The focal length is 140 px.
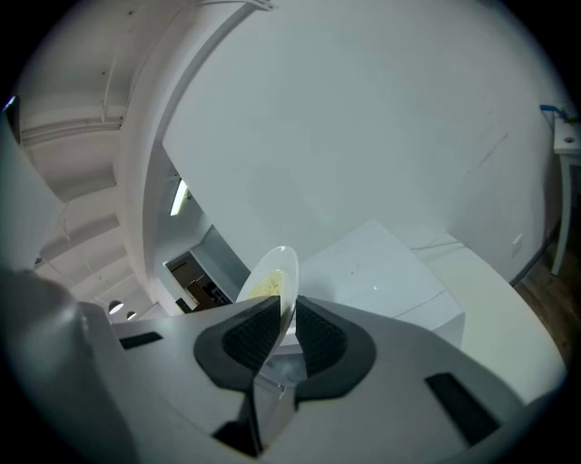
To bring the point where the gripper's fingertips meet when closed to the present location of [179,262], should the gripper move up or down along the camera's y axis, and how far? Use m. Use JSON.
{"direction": "down", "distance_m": 0.902}

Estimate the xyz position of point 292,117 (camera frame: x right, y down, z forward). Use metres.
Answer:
(0.011, -0.384, 0.386)

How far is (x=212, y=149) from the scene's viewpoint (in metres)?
0.528

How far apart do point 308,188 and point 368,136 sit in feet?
0.851

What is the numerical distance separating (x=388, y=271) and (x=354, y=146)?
38.4cm

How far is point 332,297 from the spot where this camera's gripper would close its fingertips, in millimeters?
127

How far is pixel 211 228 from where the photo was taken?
3611mm

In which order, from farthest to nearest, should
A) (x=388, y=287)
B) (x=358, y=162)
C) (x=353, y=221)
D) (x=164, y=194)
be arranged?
(x=164, y=194)
(x=353, y=221)
(x=358, y=162)
(x=388, y=287)

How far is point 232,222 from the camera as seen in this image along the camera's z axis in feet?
2.098

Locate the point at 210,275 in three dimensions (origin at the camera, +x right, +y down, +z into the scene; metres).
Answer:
(-2.527, 1.415, 3.918)

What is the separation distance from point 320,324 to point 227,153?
0.653 metres

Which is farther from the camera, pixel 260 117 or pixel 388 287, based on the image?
pixel 260 117

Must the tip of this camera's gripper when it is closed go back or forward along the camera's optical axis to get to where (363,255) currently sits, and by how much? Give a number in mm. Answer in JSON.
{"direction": "forward", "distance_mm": 128}

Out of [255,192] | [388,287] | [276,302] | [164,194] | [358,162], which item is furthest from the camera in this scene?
[164,194]

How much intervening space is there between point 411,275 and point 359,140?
1.338ft

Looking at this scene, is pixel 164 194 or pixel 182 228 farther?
pixel 182 228

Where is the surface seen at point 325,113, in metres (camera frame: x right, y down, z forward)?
(0.115, -0.374, 0.351)

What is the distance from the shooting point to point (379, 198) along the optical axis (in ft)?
1.288

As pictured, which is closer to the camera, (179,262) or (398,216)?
(398,216)

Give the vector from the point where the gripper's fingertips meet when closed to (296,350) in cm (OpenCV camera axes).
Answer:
(1.7, 12.3, 5.7)

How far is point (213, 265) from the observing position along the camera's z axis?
4.137m

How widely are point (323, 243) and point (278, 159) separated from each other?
13.97 inches

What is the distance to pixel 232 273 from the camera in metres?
4.047

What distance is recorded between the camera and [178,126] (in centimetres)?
54.6

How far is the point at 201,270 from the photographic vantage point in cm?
388.6

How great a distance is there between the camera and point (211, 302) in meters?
1.461

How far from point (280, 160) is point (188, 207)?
12.832ft
